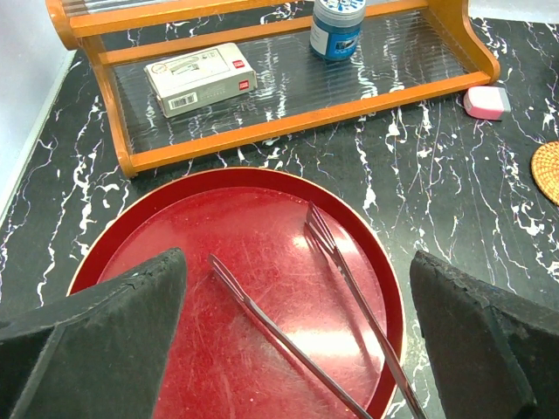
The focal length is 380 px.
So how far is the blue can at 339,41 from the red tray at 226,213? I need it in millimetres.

Somewhere around 265 millimetres.

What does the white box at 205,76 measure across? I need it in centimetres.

My estimate is 5.9 centimetres.

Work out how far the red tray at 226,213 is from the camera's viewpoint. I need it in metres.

Somewhere near 0.403 metres.

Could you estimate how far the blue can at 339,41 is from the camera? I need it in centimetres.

About 48.0 centimetres from the camera.

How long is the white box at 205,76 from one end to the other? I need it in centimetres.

11.1 centimetres or so.

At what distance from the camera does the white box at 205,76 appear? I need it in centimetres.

42.4 centimetres or so.

